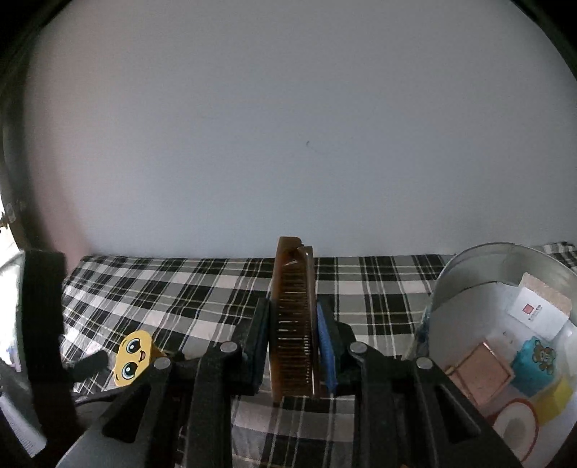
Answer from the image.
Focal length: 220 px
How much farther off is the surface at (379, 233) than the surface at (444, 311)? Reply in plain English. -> Along the depth axis, the surface at (379, 233) lies beyond the surface at (444, 311) by 85 millimetres.
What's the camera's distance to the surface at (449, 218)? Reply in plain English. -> The z-distance from the camera to the surface at (449, 218) is 219 millimetres.
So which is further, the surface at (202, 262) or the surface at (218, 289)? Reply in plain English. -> When the surface at (202, 262) and the surface at (218, 289) are compared by camera distance, the farther is the surface at (202, 262).
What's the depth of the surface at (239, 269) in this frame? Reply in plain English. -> From the viewpoint of this photo, the surface at (239, 269) is 267 millimetres away.
